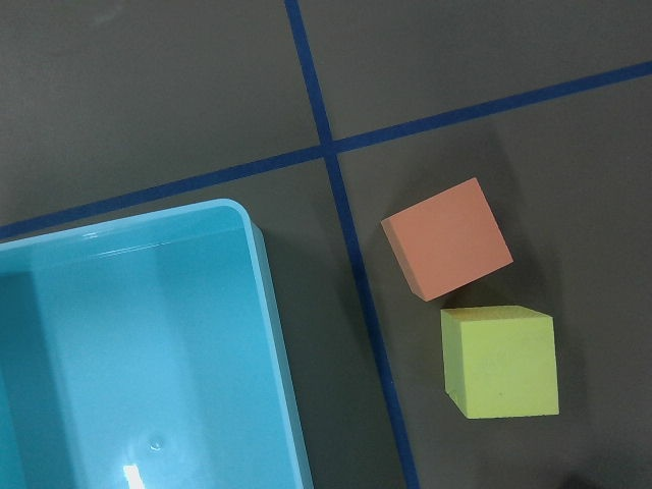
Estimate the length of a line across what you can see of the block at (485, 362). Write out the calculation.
Real span ≈ 7.7 cm
Opposite edges: (444, 365), (554, 358)
Apparent span = √((554 - 444)² + (365 - 358)²) = 110 px
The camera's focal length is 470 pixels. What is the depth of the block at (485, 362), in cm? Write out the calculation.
Depth = focal length · real span / apparent span = 470 · 7.7 / 110 = 32.9 cm
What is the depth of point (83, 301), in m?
0.374
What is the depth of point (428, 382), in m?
0.373
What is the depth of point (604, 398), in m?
0.371
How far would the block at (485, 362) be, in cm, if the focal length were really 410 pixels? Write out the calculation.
Depth = focal length · real span / apparent span = 410 · 7.7 / 110 = 28.7 cm
